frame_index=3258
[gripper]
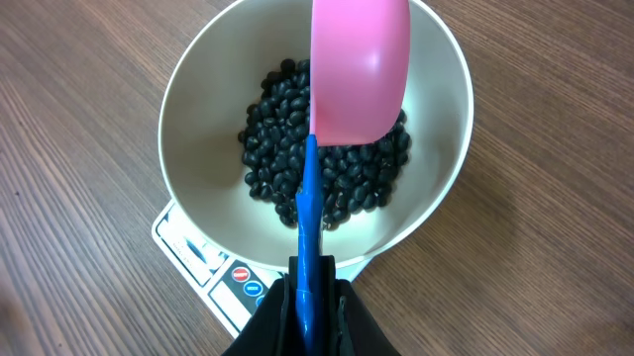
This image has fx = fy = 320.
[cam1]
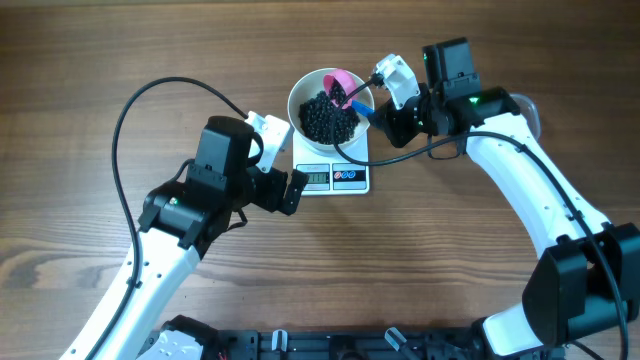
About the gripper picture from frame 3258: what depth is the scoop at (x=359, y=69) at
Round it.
4in

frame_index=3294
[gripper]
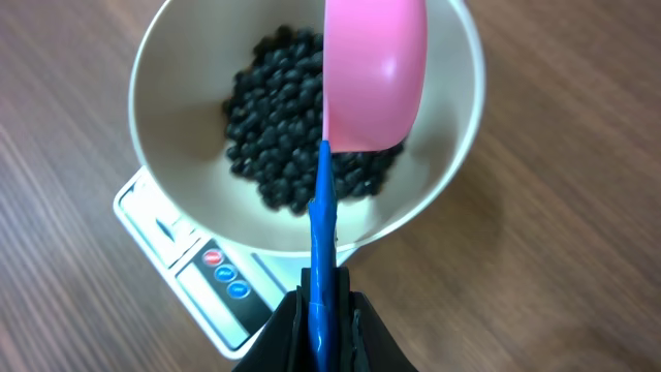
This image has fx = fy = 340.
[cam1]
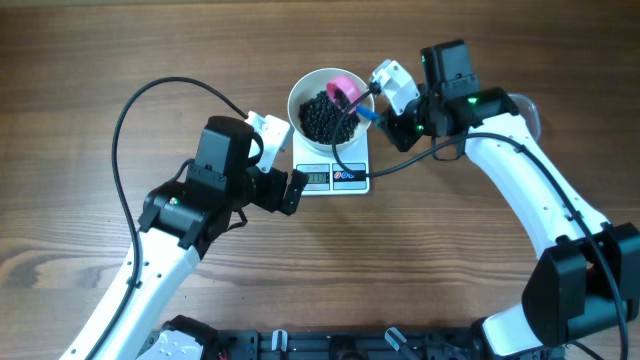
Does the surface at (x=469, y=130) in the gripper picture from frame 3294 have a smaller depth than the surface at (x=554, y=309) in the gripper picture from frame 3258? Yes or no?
yes

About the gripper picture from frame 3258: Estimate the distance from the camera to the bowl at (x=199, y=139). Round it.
8in

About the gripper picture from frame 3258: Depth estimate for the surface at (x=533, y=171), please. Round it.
9in

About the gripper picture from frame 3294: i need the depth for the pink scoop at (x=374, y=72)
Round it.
4in

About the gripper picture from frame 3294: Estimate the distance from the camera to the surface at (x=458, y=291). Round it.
9in

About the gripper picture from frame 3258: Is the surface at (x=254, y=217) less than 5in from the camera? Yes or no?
no

